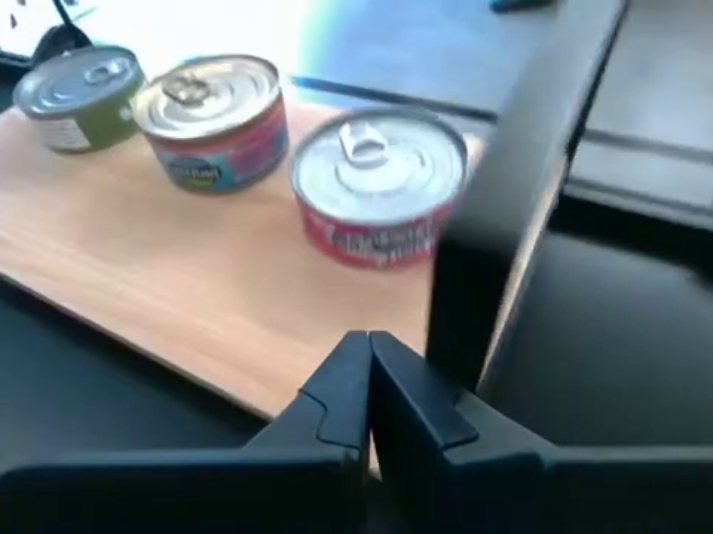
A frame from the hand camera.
In this image, is the surface at (x=66, y=485) over 6 cm away from the camera? Reply YES or NO.
NO
Is the green-labelled tin at (x=79, y=101) further away from the camera than the shelf at (x=127, y=282)? Reply YES or NO.
YES
Measure the straight-line distance from the green-labelled tin at (x=79, y=101) to the gold-lidded tin at (x=213, y=122).
Close to 11.3 cm.
Depth reading at the red-labelled tin at (x=381, y=189)?
The camera is 22.1 cm from the red-labelled tin at (x=381, y=189).
I need to know: is the surface at (x=306, y=350) nearer the camera than the surface at (x=58, y=97) is? Reply YES or NO.
YES
Which sits further from the lens, the surface at (x=95, y=244) or the surface at (x=407, y=456)?
The surface at (x=95, y=244) lies farther out.
